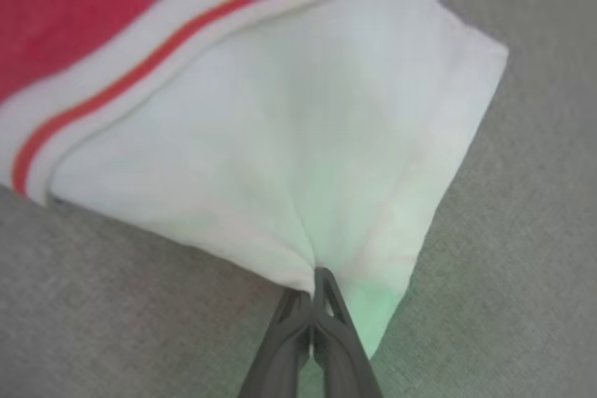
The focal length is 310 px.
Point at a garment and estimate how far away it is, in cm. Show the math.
Position in the image: (257, 127)
Edges: (106, 41), (441, 196)
Span in pixels = sqrt((441 - 106)**2 + (196 - 41)**2) = 369 px
Actual span ~ 11.7 cm
Depth = focal length * actual span / span in pixels = 310 * 11.7 / 369 = 9.8 cm
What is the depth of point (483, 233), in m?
0.132
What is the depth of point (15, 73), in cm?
7.4
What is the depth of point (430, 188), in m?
0.114
